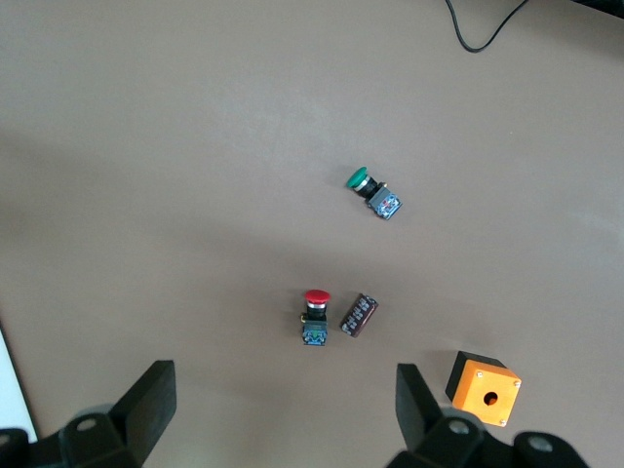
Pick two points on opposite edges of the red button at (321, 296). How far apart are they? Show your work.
Real size ≈ 3.6 cm
Edges: (305, 296), (330, 296)
Size in pixels = 330 - 305 = 25 px
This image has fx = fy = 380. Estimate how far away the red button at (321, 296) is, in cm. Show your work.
Distance from the camera = focal length * real size / size in pixels = 380 * 3.6 / 25 = 54.7 cm
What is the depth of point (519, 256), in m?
0.58
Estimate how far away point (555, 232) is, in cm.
57.6
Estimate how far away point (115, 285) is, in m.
0.57
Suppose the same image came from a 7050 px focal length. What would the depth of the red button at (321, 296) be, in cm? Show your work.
Distance from the camera = focal length * real size / size in pixels = 7050 * 3.6 / 25 = 1015.2 cm
